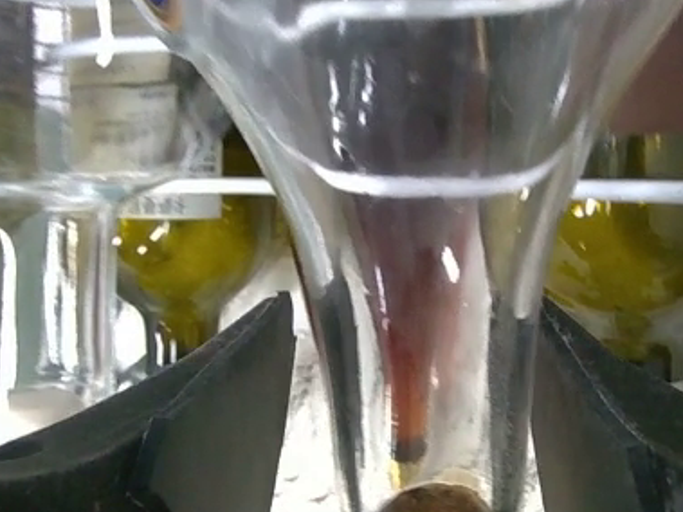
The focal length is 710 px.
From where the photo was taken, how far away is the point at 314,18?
89mm

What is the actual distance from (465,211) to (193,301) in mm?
193

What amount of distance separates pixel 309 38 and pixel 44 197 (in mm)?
76

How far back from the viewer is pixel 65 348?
6.10 inches

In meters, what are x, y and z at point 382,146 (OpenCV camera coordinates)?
(0.006, -0.016, 0.100)

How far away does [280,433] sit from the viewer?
0.461 ft

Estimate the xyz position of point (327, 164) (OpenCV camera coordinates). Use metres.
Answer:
(-0.002, -0.013, 0.102)

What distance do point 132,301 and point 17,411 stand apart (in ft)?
0.47

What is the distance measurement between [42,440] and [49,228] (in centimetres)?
7.2

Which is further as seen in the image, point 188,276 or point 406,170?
point 188,276

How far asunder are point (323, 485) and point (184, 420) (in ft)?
0.81

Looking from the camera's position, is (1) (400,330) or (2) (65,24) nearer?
(1) (400,330)

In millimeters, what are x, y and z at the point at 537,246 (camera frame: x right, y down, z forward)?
(33, -2, 116)

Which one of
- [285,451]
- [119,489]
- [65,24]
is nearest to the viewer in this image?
[119,489]

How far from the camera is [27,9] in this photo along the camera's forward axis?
129 millimetres

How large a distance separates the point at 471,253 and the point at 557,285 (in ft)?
0.24

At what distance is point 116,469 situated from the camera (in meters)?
0.07

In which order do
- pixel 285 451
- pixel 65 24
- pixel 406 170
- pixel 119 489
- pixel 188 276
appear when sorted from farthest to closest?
1. pixel 285 451
2. pixel 188 276
3. pixel 65 24
4. pixel 406 170
5. pixel 119 489

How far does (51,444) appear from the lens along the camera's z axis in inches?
3.30

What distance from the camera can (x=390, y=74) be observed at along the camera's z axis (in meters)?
0.09

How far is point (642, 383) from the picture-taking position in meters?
0.09

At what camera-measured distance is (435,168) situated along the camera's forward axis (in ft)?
0.34
